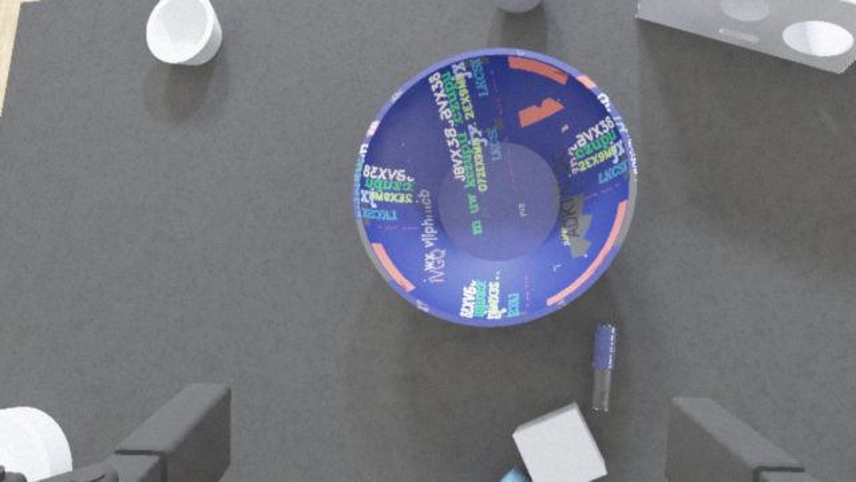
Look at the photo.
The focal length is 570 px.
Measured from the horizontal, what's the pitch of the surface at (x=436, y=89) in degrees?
60

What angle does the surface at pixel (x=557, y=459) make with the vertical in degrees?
90

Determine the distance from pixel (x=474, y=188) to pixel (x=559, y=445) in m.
0.150

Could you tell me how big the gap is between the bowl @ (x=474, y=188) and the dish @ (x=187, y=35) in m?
0.153

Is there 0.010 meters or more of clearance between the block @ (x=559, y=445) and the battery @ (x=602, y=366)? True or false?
False.

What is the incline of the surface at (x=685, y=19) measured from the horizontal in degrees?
90

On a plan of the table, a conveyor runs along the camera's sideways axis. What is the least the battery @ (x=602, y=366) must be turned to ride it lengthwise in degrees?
83

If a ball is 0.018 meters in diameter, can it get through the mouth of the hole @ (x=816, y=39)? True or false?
True.

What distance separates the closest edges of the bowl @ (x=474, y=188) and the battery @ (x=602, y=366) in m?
0.034

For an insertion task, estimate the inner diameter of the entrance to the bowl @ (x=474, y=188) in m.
0.140

